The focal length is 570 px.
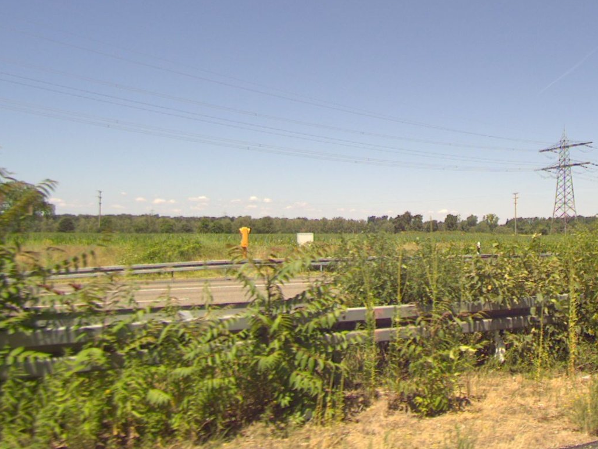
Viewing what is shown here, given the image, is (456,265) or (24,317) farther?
(456,265)

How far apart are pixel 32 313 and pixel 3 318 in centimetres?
15

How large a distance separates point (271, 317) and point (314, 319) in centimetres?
33

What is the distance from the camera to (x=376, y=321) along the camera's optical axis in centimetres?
494

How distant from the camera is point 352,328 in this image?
189 inches

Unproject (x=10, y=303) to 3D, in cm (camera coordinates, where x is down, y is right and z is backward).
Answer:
(50, -186, -421)

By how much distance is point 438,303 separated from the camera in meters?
5.03

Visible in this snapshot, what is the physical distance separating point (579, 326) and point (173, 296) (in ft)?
12.9

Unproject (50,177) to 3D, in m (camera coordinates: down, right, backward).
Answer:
(-0.30, -1.63, -4.21)

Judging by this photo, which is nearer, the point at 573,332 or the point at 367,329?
the point at 367,329

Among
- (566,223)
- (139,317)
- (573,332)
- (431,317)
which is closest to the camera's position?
(139,317)

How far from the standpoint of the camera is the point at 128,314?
487 cm

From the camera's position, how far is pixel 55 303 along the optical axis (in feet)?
13.8

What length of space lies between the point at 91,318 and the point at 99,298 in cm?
58

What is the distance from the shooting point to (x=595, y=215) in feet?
23.2

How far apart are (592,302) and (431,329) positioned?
2.44 m

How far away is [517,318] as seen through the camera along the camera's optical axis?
5481 millimetres

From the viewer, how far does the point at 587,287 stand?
561 centimetres

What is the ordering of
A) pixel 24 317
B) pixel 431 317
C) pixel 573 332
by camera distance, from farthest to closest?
pixel 573 332 > pixel 431 317 > pixel 24 317

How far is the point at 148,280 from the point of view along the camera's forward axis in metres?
4.21

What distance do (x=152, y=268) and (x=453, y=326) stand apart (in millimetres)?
2203

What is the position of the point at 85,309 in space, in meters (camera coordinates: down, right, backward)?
(0.52, -1.33, -3.98)
